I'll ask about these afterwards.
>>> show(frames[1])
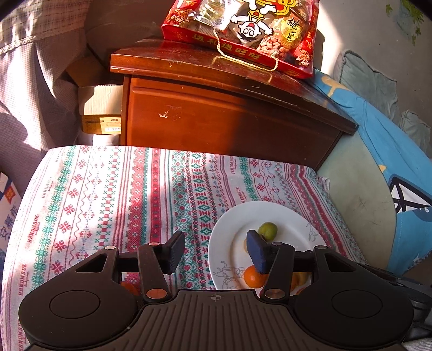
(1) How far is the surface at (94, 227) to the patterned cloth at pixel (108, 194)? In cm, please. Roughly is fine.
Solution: 6
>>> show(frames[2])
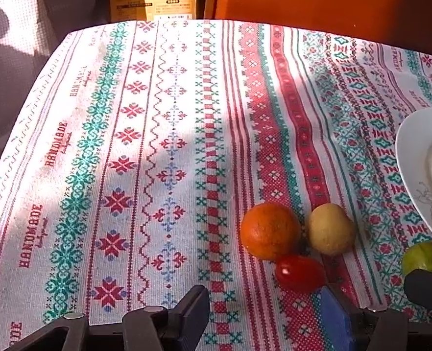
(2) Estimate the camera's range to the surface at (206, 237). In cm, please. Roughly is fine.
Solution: 20
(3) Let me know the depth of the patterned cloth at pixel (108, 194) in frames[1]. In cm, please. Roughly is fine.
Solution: 26
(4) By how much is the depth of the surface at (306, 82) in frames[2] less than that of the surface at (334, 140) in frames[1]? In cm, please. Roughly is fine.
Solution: 9
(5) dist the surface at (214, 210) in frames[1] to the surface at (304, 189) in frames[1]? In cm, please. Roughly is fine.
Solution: 22
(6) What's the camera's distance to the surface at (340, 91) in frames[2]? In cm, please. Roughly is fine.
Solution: 31
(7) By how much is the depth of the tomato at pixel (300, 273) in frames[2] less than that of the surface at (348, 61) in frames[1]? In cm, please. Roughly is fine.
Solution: 27
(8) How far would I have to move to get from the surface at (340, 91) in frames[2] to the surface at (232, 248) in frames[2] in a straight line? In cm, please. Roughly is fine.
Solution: 19
